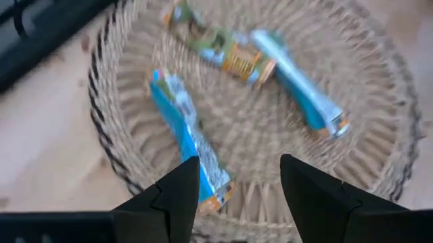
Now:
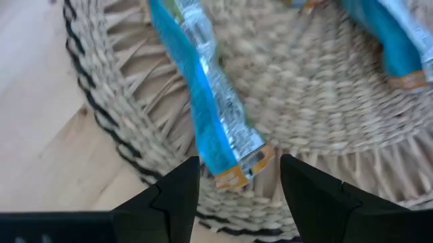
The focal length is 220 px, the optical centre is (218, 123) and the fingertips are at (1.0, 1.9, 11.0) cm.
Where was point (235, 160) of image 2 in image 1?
[211, 192]
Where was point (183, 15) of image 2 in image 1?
[174, 97]
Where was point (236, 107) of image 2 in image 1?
[211, 155]
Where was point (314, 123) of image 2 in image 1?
[266, 163]
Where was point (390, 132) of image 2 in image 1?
[318, 166]
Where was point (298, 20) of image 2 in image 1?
[251, 93]
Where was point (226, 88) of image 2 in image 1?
[204, 143]
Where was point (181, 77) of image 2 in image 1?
[173, 136]
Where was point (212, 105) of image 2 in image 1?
[194, 153]
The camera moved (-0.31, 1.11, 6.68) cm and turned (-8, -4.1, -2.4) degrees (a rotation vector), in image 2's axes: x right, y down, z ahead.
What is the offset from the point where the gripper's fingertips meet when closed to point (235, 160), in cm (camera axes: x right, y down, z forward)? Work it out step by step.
In image 1: (211, 192)
Lens distortion: small
With the camera's turn undone = (211, 192) rotated by (8, 4.1, 2.4) degrees = (225, 159)
Shift in x = 225 − 235 = -10 px
Pixels from centre = 225 − 218 = 7 px
Depth = (focal length × move right − pixels from centre × move ahead) / shift = (220 × (-0.31) − 7 × 6.68) / (-10) = (-68.2 − 46.76) / (-10) = -114.96 / (-10) = 11.5 cm
Right of the camera = (x − centre x) × depth / focal length = (235 − 218) × 11.5 / 220 = 0.9 cm
Down from the camera = (y − centre y) × depth / focal length = (160 − 123) × 11.5 / 220 = 1.9 cm
From the fingertips = (right, down, depth) − fingertips = (0.9, 1.9, 11.5) − (1.0, 1.9, 11.0) = (-0.1, 0.0, 0.5) cm
Between the fingers? yes
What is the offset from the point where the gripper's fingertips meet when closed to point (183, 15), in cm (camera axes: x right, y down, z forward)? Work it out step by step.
In image 1: (174, 97)
Lens distortion: small
With the camera's turn undone = (174, 97) rotated by (8, 4.1, 2.4) degrees = (191, 64)
Shift in y = 64 − 15 = 49 px
Pixels from centre = 64 − 123 = -59 px
Depth = (focal length × move down − pixels from centre × move ahead) / shift = (220 × 1.11 − (-59) × 6.68) / 49 = (244.2 − (-394.12)) / 49 = 638.32 / 49 = 13.0 cm
Right of the camera = (x − centre x) × depth / focal length = (183 − 218) × 13.0 / 220 = -2.1 cm
Down from the camera = (y − centre y) × depth / focal length = (15 − 123) × 13.0 / 220 = -6.4 cm
From the fingertips = (right, down, depth) − fingertips = (-2.1, -6.4, 13.0) − (1.0, 1.9, 11.0) = (-3.1, -8.3, 2.0) cm
Between the fingers? no
